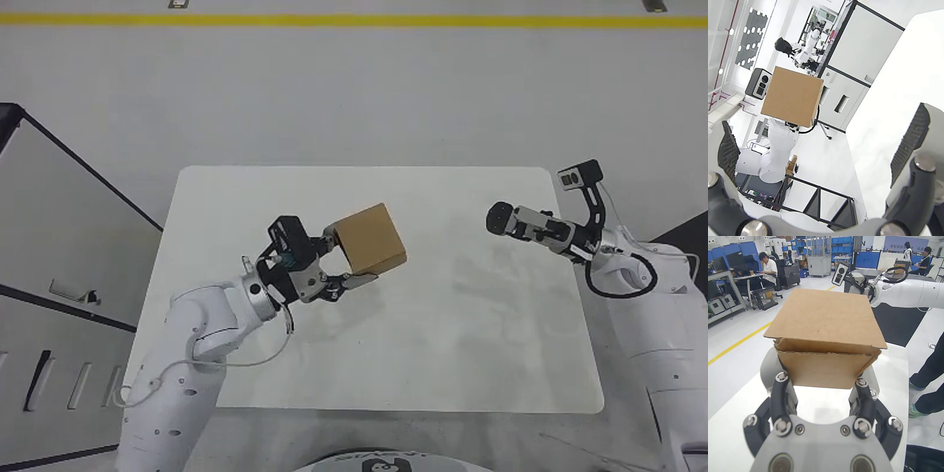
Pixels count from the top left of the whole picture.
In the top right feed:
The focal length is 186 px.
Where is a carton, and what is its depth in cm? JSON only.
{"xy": [791, 96], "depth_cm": 28.9}
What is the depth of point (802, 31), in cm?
596.8
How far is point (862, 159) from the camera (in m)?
0.646
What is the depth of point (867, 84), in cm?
111.7
